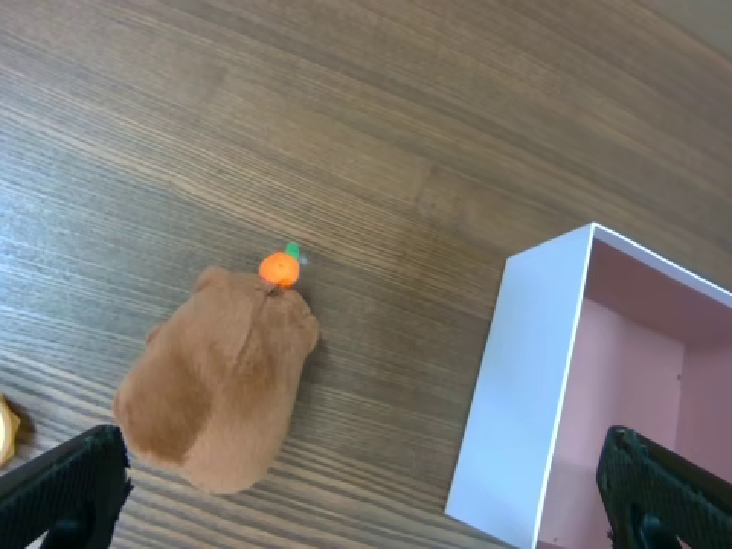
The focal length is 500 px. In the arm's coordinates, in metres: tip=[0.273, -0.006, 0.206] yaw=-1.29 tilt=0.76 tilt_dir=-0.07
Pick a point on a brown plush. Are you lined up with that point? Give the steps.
Brown plush: at (203, 403)
Spot straight below the gripper: (264, 421)
Offset right in the picture ≈ -0.028 m
Offset up in the picture ≈ 0.008 m
Picture right, in the arm's axes = (cos(yaw), sin(yaw)) = (cos(-1.29), sin(-1.29)) = (0.277, -0.961)
Picture up, in the arm's axes = (-sin(yaw), cos(yaw)) = (0.961, 0.277)
Move = offset right × picture right + offset up × picture up = -0.028 × (0.277, -0.961) + 0.008 × (0.961, 0.277) = (0.000, 0.029) m
Target = tip + move = (0.273, -0.006) + (0.000, 0.029) = (0.273, 0.023) m
Distance to move = √(0.000² + 0.029²) = 0.029 m
Lined up (within 0.02 m)? 0.029 ≥ 0.02, so no
